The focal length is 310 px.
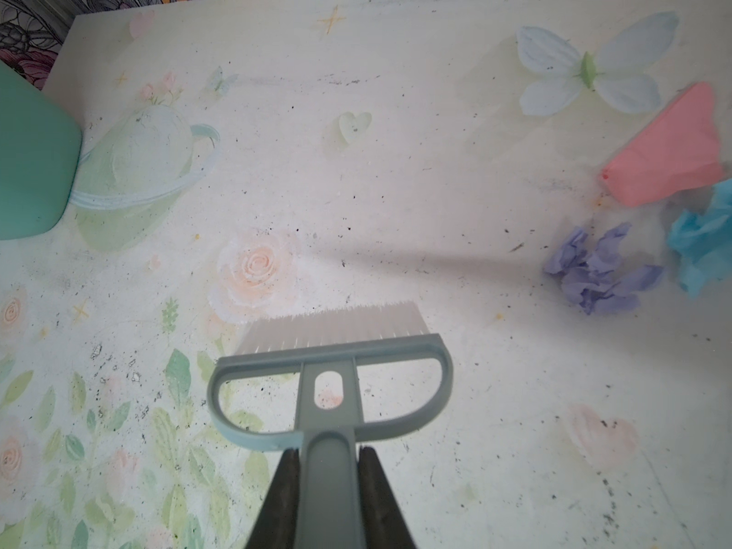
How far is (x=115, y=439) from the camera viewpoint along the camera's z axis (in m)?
0.274

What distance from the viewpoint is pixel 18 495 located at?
28.3 cm

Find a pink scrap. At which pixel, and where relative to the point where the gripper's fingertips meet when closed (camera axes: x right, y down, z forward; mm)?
[669,152], offset (210, -130, 145)

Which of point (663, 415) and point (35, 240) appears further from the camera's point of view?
point (35, 240)

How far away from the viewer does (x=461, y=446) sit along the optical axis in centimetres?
21.7

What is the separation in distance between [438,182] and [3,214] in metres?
0.503

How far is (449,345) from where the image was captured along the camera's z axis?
23.6cm

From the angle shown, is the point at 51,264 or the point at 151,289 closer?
the point at 151,289

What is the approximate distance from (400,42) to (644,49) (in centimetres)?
19.0

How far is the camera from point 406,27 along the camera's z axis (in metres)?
0.323

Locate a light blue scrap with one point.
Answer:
(726, 228)

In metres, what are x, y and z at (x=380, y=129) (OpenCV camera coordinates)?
(0.011, -0.126, 0.299)

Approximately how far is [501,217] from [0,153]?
53.4 centimetres

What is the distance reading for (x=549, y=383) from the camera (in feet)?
0.713

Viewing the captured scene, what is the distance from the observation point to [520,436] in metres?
0.212

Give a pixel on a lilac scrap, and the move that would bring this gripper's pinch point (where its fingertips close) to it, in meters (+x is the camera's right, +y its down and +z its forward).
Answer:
(598, 276), offset (0.151, -0.053, 0.114)

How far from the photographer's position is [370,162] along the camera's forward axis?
0.959ft

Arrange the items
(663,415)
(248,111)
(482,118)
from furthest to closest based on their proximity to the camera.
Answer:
(248,111) > (482,118) > (663,415)

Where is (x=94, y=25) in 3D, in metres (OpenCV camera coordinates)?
(-0.451, -0.387, 0.479)

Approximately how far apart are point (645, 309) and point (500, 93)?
0.612 ft

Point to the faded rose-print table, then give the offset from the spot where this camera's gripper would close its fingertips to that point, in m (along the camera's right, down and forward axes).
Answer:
[422,190], offset (0.058, -0.121, 0.183)
